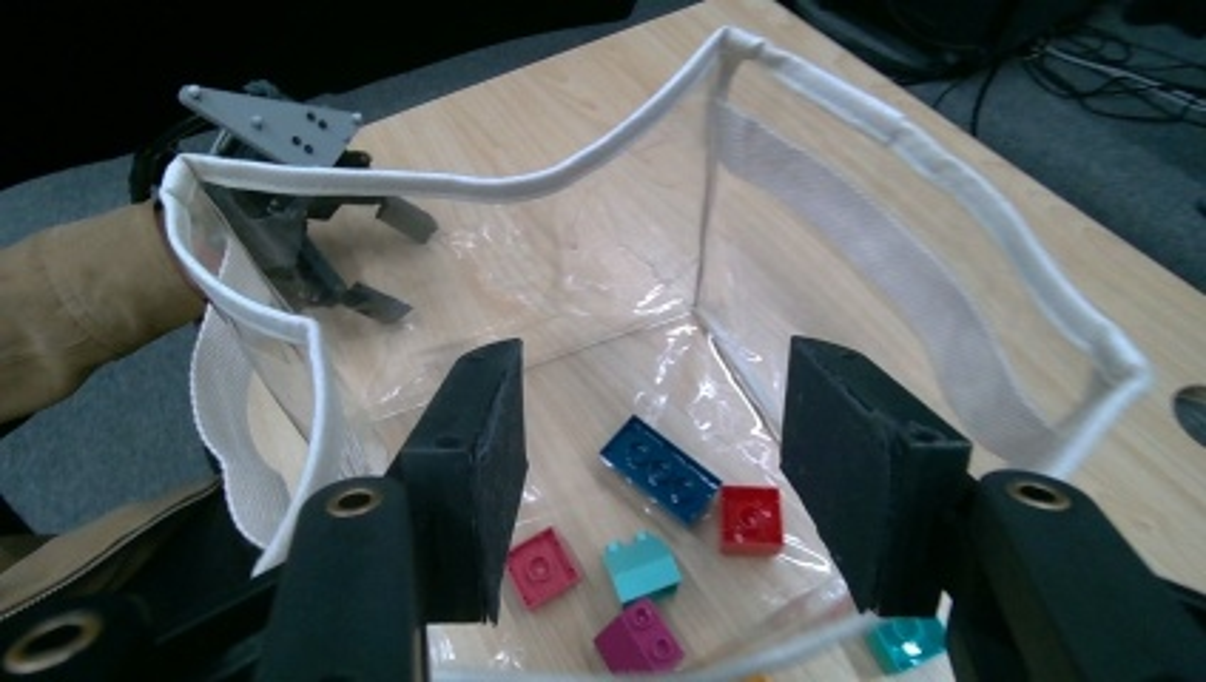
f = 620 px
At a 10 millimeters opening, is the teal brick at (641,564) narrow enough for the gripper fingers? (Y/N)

N

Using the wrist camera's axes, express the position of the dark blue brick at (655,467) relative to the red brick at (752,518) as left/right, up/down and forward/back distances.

49 millimeters to the left, 22 millimeters up, 23 millimeters forward

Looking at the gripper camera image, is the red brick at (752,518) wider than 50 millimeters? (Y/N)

N

